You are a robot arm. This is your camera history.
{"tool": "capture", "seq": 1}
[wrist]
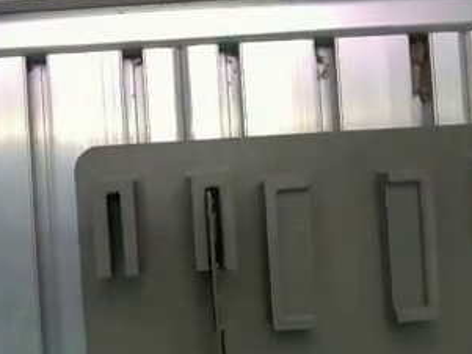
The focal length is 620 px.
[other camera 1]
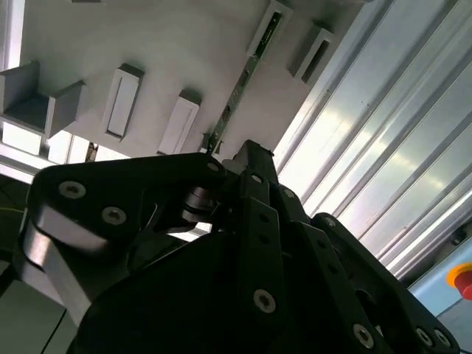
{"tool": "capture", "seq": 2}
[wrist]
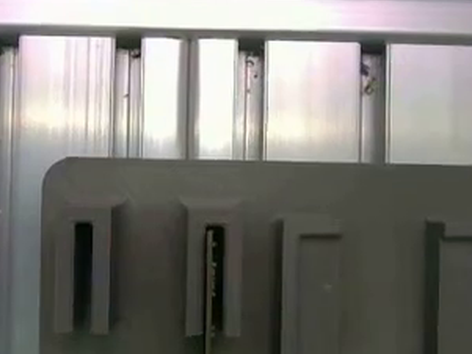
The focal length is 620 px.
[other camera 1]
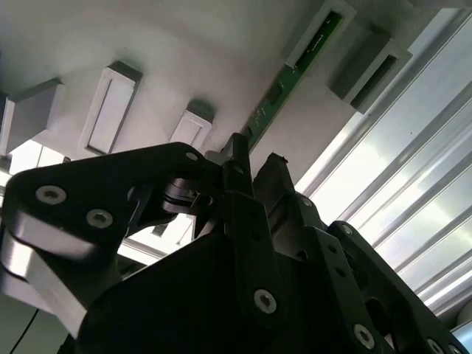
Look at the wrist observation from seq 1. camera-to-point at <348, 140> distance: 25.5 cm
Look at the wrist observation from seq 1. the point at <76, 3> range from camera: 25.7 cm
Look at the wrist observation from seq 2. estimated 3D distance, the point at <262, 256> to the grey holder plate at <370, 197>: 3.8 cm
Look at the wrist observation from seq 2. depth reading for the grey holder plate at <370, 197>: 19.8 cm
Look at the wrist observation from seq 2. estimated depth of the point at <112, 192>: 19.0 cm
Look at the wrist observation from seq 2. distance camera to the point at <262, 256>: 19.3 cm
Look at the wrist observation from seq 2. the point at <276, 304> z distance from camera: 19.1 cm
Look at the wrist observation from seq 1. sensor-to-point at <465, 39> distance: 27.3 cm
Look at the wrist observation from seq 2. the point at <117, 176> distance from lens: 19.0 cm
